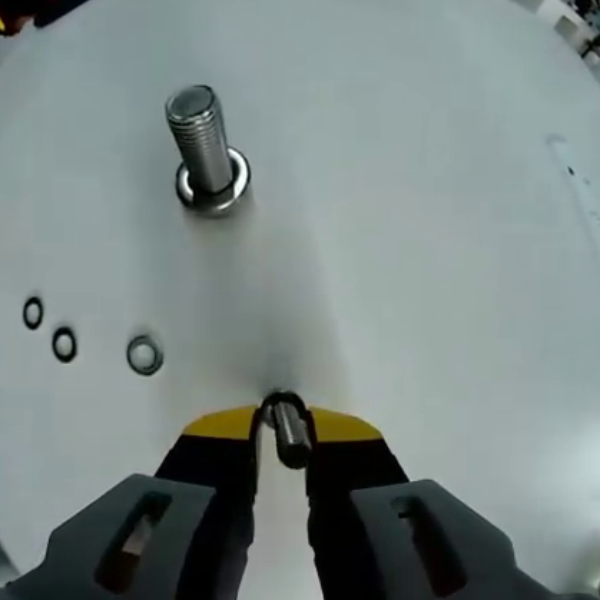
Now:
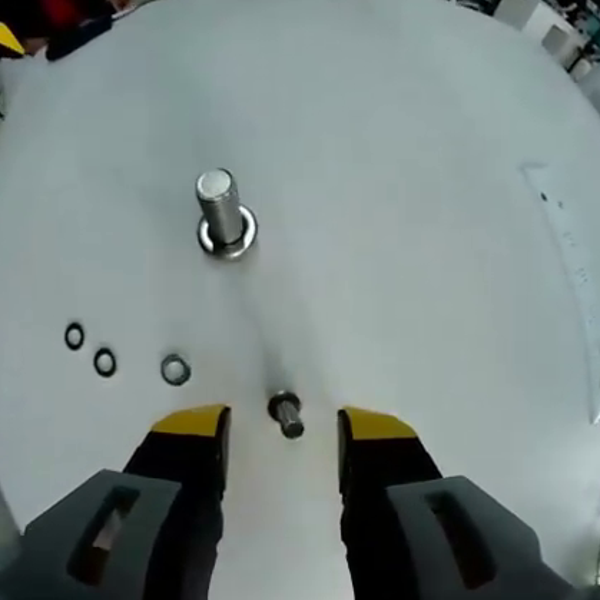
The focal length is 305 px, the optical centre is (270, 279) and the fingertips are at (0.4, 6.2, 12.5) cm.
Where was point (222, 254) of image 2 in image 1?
[205, 207]
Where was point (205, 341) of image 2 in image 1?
[178, 318]
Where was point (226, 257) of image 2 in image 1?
[210, 210]
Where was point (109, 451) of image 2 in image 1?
[72, 448]
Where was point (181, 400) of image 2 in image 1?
[151, 394]
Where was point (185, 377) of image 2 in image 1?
[156, 365]
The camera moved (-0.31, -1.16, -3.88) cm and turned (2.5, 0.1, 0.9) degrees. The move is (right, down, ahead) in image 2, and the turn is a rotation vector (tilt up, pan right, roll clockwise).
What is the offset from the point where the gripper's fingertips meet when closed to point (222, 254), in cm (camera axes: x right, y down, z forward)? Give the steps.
In image 1: (205, 207)
Lens distortion: small
Without the rotation = (205, 207) rotated by (-2.5, -0.1, -0.9) degrees = (204, 222)
Parallax in y = 222 - 254 = -32 px
Pixels from centre = 222 - 279 = -57 px
Depth = (focal length * move down - pixels from centre * move ahead) / parallax = (305 * (-1.16) - (-57) * (-3.88)) / (-32) = (-353.8 - 221.16) / (-32) = -574.96 / (-32) = 18.0 cm
Right of the camera = (x - centre x) * depth / focal length = (222 - 270) * 18.0 / 305 = -2.8 cm
Down from the camera = (y - centre y) * depth / focal length = (254 - 279) * 18.0 / 305 = -1.5 cm
From the fingertips = (right, down, depth) - fingertips = (-2.8, -1.5, 18.0) - (0.4, 6.2, 12.5) = (-3.2, -7.7, 5.5) cm
Is that point where the fingertips would close? no
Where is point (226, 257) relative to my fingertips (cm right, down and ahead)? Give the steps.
In image 1: (210, 210)
Lens distortion: small
Without the rotation = (210, 210) rotated by (-2.5, -0.1, -0.9) degrees = (209, 225)
Parallax in y = 225 - 257 = -32 px
Pixels from centre = 225 - 279 = -54 px
Depth = (focal length * move down - pixels from centre * move ahead) / parallax = (305 * (-1.16) - (-54) * (-3.88)) / (-32) = (-353.8 - 209.52) / (-32) = -563.32 / (-32) = 17.6 cm
Right of the camera = (x - centre x) * depth / focal length = (226 - 270) * 17.6 / 305 = -2.5 cm
Down from the camera = (y - centre y) * depth / focal length = (257 - 279) * 17.6 / 305 = -1.3 cm
From the fingertips = (right, down, depth) - fingertips = (-2.5, -1.3, 17.6) - (0.4, 6.2, 12.5) = (-2.9, -7.5, 5.1) cm
Is that point where the fingertips would close? no
